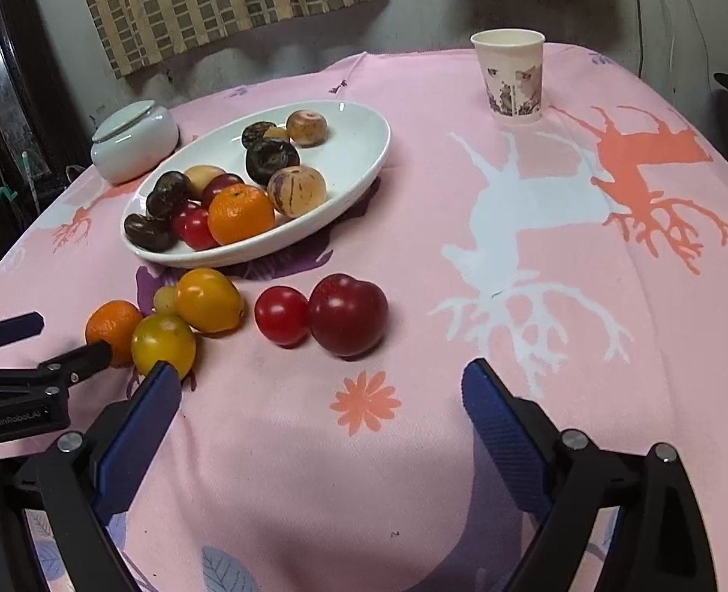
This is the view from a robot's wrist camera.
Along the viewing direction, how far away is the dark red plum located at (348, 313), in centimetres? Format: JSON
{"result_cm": 17.2}
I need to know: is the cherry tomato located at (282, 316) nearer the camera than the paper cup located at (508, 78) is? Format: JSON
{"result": true}
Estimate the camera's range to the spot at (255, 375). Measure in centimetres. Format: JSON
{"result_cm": 19.1}
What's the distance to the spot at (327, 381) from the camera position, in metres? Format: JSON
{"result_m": 0.182}
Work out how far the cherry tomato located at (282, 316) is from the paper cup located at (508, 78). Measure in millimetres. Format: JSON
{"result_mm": 281}
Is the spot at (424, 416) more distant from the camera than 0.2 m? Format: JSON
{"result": false}
